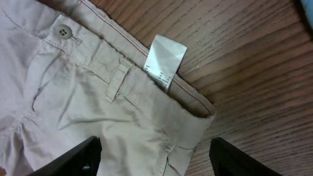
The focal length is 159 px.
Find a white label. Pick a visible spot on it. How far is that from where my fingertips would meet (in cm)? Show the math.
Where the fingertips would meet: pixel (154, 145), depth ≈ 9.5 cm
White label: pixel (166, 61), depth ≈ 16.8 cm
Ahead = object depth - fingertip depth = 16.8 - 9.5 = 7.3 cm
Right of the fingertips ≈ 1.2 cm
Down from the fingertips ≈ -6.2 cm
Total distance = sqrt(ahead^2 + right^2 + down^2) = sqrt(7.3^2 + 1.2^2 + (-6.2)^2) = 9.7 cm
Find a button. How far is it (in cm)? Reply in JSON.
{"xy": [62, 32], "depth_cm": 18.1}
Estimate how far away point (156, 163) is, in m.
0.185
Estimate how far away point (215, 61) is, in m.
0.154
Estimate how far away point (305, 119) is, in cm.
13.6
